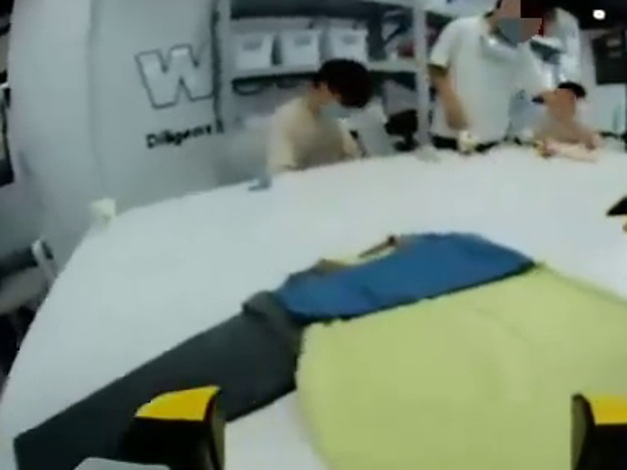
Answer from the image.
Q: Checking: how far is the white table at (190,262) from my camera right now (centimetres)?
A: 55.5 cm
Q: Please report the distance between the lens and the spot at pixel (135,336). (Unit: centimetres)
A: 36.9 cm
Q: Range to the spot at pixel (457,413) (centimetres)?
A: 21.5 cm
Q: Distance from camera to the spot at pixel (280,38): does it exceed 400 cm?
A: No
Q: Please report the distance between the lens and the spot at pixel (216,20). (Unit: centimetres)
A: 236.3 cm
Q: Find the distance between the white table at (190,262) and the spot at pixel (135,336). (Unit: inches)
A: 7.9 in
